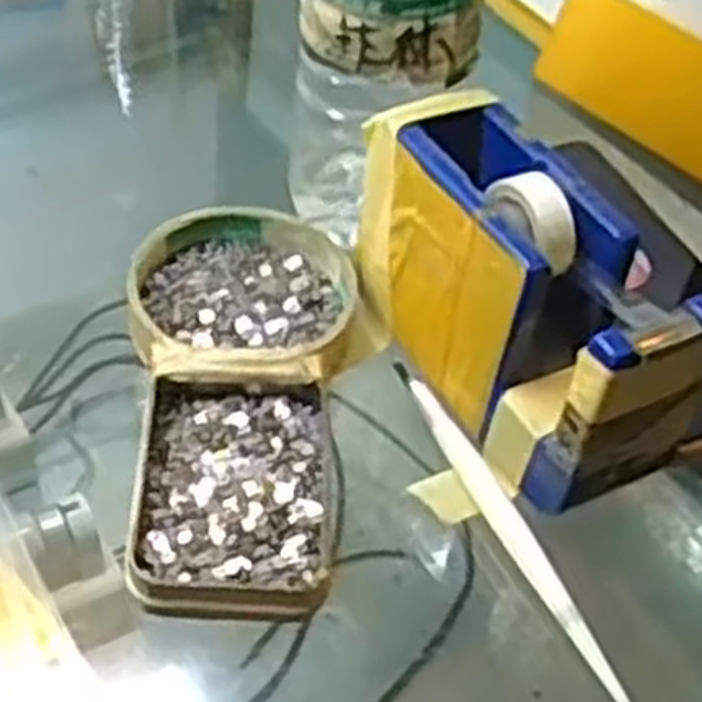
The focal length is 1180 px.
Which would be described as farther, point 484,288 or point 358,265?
point 358,265

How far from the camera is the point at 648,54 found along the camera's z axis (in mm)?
551

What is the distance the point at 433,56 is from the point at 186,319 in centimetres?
12.8

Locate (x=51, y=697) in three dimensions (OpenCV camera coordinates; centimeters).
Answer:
(-8.3, 9.6, 31.9)

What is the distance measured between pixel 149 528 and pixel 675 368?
0.166m

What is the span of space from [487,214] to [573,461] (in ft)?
0.265

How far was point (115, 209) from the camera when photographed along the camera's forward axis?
753 millimetres

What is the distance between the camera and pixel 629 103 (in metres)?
0.558

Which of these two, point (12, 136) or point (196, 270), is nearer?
point (196, 270)

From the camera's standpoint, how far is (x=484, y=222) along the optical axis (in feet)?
1.228

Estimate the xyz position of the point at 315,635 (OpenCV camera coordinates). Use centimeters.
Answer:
(-1.7, 13.5, 55.5)

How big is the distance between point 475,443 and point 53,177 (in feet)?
1.489

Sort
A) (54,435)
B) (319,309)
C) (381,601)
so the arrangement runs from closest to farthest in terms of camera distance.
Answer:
(319,309), (381,601), (54,435)

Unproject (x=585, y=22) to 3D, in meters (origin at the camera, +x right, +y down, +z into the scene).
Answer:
(0.110, -0.155, 0.574)

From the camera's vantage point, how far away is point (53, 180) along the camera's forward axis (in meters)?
0.768

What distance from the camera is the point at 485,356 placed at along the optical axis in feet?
1.301

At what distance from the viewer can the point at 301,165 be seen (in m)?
0.482

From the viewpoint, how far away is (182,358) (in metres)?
0.402

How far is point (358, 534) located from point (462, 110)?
257 mm

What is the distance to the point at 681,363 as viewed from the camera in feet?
1.162

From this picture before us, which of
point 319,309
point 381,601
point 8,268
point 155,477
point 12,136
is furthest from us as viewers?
point 12,136

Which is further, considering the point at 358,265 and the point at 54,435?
the point at 54,435
